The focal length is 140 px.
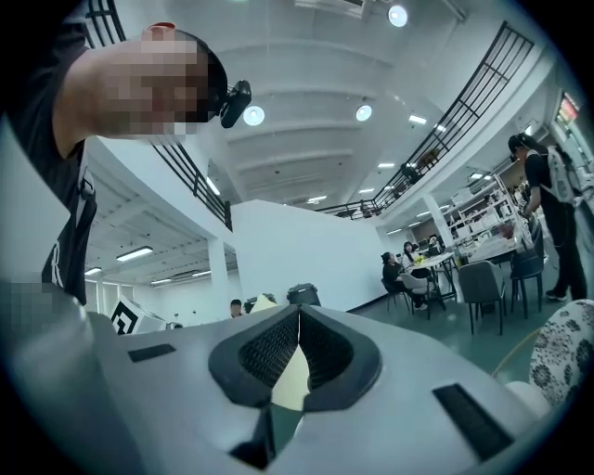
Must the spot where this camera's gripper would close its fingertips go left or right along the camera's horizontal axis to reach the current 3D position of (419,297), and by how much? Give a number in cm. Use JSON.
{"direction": "right", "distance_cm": 203.2}

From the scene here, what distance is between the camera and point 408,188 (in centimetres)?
378.4

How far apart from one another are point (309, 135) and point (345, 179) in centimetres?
300.0

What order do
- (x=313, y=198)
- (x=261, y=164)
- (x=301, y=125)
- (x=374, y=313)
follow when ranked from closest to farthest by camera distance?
(x=374, y=313), (x=301, y=125), (x=261, y=164), (x=313, y=198)

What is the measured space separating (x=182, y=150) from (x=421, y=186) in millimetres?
5729

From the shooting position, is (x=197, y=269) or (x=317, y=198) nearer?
(x=197, y=269)

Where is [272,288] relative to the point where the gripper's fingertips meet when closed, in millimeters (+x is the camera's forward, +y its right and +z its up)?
(2824, -560, -1111)

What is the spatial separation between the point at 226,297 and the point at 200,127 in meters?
4.146

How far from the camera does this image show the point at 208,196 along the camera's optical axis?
8.920 feet

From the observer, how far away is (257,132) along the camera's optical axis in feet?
12.069

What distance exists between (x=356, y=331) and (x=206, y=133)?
4.762 m

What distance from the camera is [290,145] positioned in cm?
442.3

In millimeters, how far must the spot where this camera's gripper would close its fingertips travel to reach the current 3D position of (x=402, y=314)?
3019

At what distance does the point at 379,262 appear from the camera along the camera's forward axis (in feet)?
11.018

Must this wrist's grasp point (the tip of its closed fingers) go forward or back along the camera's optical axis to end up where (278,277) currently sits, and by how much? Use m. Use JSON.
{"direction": "forward", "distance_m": 2.904}

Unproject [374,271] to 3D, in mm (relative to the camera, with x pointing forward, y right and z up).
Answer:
(3261, 1937, -906)

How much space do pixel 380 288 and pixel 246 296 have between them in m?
3.280

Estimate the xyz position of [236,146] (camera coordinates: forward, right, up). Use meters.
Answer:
(3.878, -2.014, 2.914)

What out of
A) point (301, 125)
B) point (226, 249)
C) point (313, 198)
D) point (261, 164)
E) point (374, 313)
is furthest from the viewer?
point (313, 198)

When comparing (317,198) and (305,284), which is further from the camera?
(317,198)

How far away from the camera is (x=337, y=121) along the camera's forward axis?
3925 millimetres

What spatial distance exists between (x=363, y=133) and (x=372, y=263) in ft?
15.524

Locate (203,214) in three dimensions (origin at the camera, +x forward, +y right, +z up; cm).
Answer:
(213.7, -162.9, 36.4)

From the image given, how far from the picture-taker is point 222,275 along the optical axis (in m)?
2.290

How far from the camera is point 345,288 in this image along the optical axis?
3045 mm

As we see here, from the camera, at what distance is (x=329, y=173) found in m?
6.051

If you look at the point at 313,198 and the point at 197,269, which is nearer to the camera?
the point at 197,269
